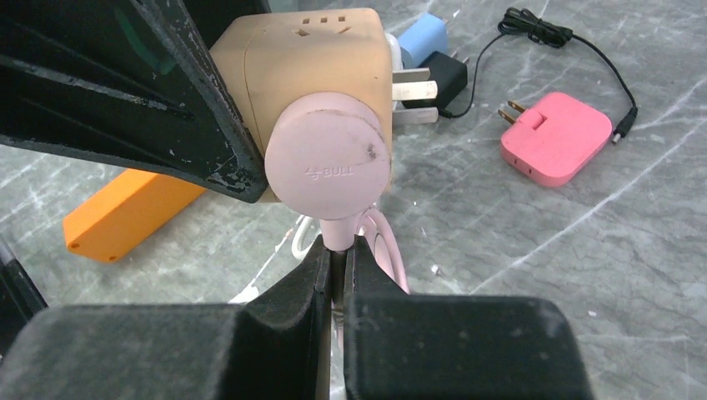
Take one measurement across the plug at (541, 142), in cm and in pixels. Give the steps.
Real size ≈ 6.8 cm
Edge pixels: (522, 172), (571, 98)
Size in pixels = √((571 − 522)² + (172 − 98)²) = 89 px
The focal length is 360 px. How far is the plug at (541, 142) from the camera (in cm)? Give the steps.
Depth = focal length × real size ÷ size in pixels = 360 × 6.8 ÷ 89 = 27.5 cm
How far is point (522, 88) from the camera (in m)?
0.301
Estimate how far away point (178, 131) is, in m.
0.104
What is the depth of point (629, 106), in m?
0.269
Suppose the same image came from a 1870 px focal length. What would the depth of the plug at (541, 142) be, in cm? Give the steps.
Depth = focal length × real size ÷ size in pixels = 1870 × 6.8 ÷ 89 = 142.9 cm
